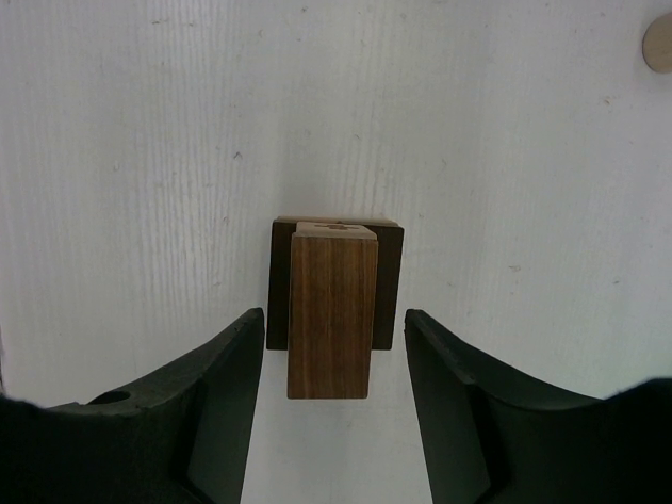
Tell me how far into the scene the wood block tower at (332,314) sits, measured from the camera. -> I'd estimate 14.7 centimeters.
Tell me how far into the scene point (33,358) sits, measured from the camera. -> I'd estimate 20.6 centimeters.
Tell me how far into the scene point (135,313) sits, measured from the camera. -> I'd estimate 21.0 centimeters.
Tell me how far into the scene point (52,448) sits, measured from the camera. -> I'd estimate 4.4 centimeters.
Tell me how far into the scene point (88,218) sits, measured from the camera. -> I'd estimate 20.0 centimeters.
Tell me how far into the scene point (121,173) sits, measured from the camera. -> I'd estimate 19.9 centimeters.
